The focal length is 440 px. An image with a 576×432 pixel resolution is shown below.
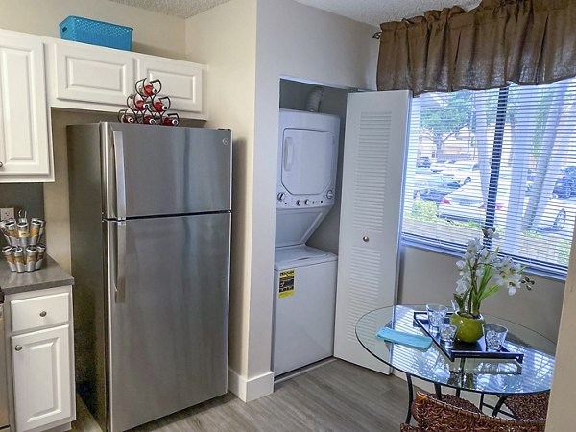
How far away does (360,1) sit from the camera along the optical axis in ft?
8.46

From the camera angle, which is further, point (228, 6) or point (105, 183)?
point (228, 6)

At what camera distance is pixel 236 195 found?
2721 mm

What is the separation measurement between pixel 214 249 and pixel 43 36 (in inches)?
60.4

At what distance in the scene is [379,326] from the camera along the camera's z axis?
221cm

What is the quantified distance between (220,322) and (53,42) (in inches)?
69.4

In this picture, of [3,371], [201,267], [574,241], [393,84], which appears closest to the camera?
[574,241]

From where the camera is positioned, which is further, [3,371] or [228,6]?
[228,6]

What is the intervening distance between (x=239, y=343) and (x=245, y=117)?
1.41m

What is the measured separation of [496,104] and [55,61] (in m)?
2.45

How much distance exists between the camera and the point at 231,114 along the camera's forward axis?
270 centimetres

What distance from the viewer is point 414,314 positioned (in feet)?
7.72

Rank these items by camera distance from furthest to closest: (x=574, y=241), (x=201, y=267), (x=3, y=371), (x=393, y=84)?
(x=393, y=84), (x=201, y=267), (x=3, y=371), (x=574, y=241)

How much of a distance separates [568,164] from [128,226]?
7.47 ft

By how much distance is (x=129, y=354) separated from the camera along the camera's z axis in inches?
90.7

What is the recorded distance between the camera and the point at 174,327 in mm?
2445

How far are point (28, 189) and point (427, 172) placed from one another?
2478 mm

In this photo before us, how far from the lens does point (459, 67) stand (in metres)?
2.60

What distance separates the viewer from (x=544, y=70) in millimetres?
2248

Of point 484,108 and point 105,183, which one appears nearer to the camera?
point 105,183

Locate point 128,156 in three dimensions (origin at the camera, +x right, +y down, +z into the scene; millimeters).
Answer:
(-782, -294, 2156)

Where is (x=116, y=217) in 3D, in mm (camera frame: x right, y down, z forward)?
(-844, 7, 2170)

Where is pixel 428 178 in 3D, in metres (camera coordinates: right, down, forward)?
(0.94, -0.25, 2.96)
